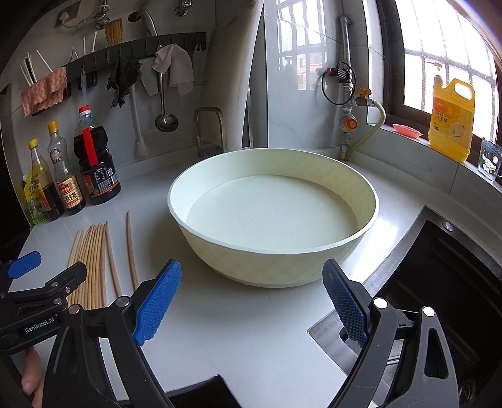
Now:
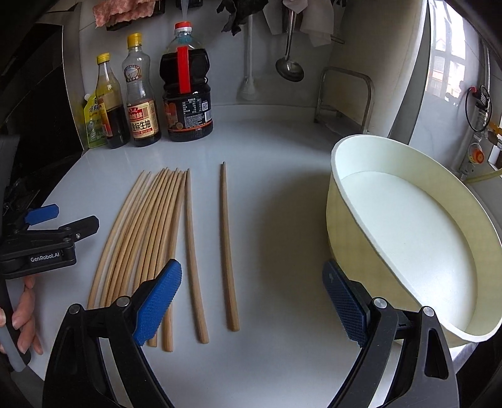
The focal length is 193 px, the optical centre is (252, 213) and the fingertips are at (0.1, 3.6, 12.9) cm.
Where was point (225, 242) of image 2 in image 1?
[133, 273]
